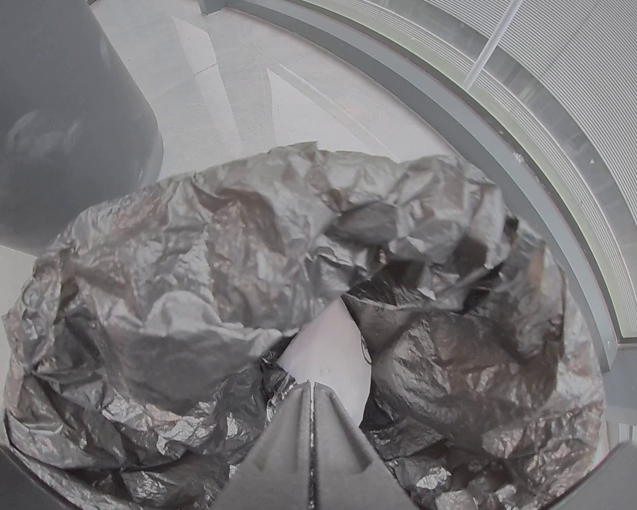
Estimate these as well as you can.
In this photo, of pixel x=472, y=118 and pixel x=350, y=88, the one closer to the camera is pixel x=472, y=118.
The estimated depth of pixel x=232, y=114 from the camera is 35.8 cm.
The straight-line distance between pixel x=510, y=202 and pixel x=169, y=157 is 59.3 cm.
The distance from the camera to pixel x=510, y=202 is 32.5 cm.
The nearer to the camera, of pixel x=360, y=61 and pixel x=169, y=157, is pixel x=169, y=157.
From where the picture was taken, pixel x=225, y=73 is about 39.2 cm away.
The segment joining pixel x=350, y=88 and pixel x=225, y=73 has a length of 26.8 cm.
